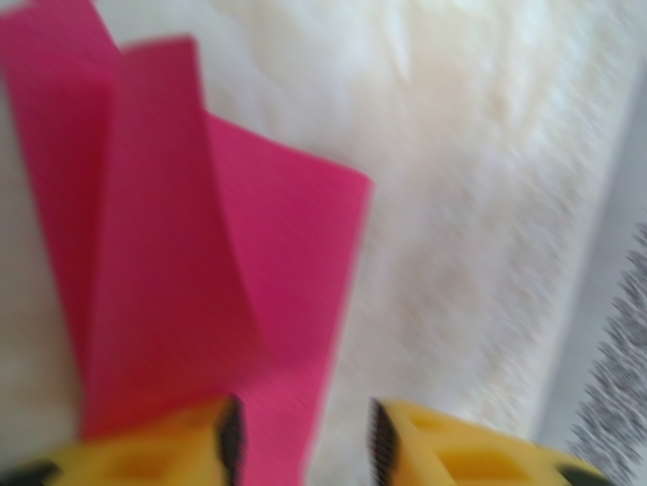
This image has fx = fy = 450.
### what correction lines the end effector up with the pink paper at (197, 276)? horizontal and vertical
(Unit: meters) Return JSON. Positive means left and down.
{"left_m": 0.020, "down_m": -0.034}

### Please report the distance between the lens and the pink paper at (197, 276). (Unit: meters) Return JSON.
{"answer_m": 0.079}

